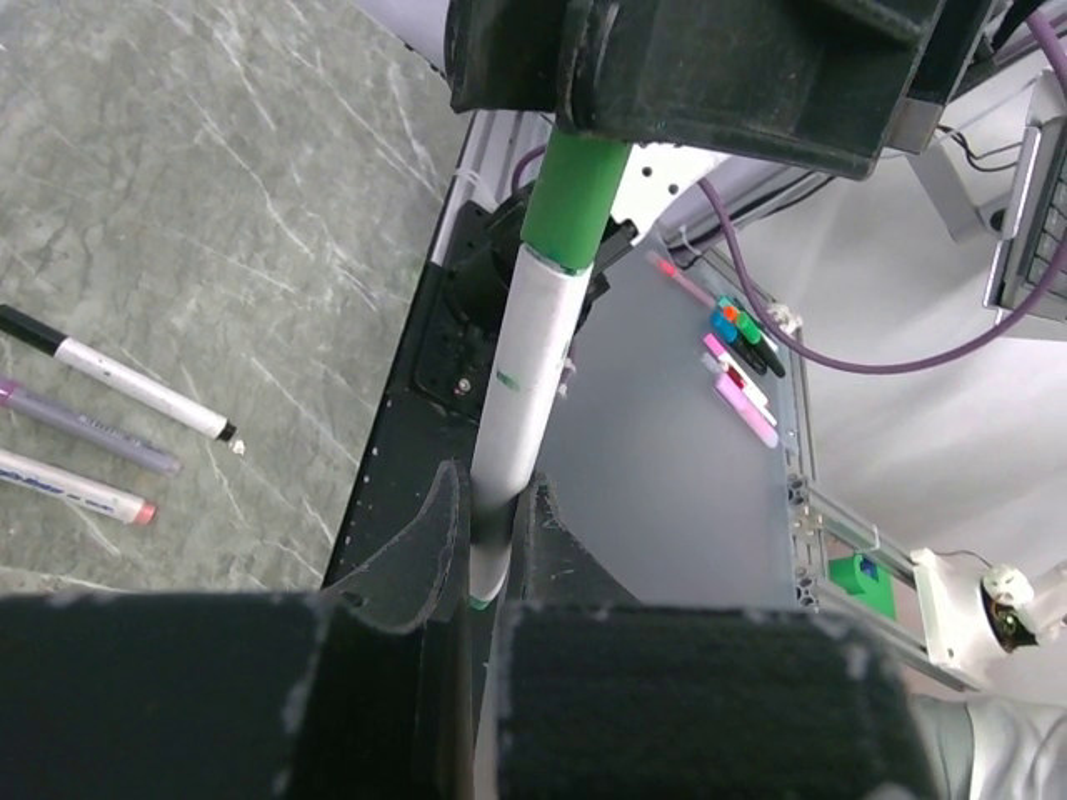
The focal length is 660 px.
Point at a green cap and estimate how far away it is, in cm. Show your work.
Pixel: (577, 192)
Opposite edges: (533, 188), (610, 213)
Size in the image = sqrt((610 - 533)^2 + (213 - 188)^2) = 81 px
Real size ≈ 1.2 cm
Depth = focal length * real size / size in the image = 660 * 1.2 / 81 = 9.8 cm
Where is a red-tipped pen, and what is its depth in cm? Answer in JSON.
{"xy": [75, 484], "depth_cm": 30.7}
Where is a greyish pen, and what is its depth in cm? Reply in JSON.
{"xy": [92, 430], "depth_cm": 31.9}
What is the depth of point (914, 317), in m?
0.994
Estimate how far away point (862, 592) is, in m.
0.790
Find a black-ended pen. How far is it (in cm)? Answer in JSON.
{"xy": [124, 380], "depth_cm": 33.7}
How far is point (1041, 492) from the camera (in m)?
1.322
